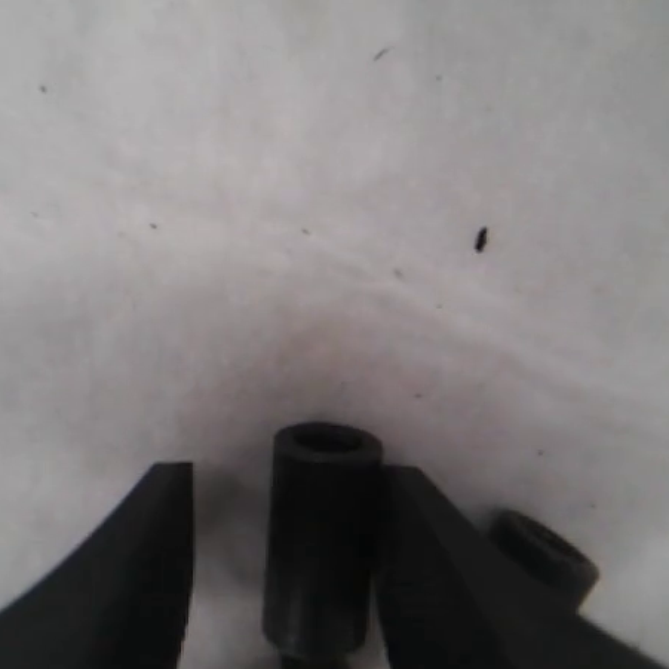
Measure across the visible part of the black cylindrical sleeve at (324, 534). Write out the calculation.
True size ≈ 3.7 cm
Edges: (316, 660), (332, 424)
Apparent size = sqrt((332 - 316)^2 + (660 - 424)^2) = 237 px
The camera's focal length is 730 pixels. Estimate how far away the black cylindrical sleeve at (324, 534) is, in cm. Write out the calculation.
Distance = focal length * true size / apparent size = 730 * 3.7 / 237 = 11.4 cm
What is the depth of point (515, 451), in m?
0.139
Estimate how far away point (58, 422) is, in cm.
12.5
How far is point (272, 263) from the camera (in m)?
0.126
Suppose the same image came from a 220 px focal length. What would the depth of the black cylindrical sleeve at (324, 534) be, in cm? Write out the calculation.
Distance = focal length * true size / apparent size = 220 * 3.7 / 237 = 3.4 cm
